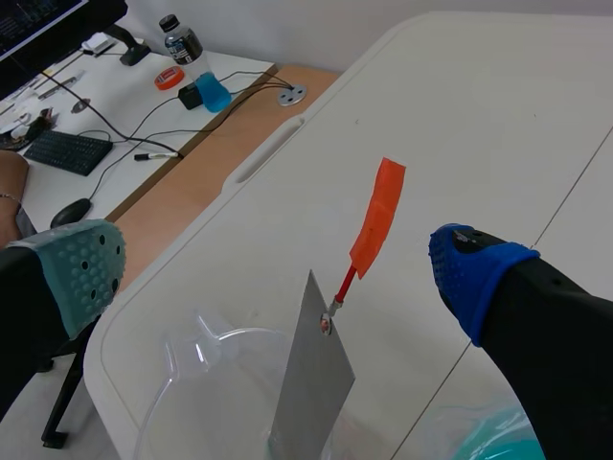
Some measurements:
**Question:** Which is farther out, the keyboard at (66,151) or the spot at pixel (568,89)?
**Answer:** keyboard at (66,151)

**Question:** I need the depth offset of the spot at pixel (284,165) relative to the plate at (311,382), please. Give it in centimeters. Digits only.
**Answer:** 23.9

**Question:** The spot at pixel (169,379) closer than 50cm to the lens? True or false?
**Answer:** True.

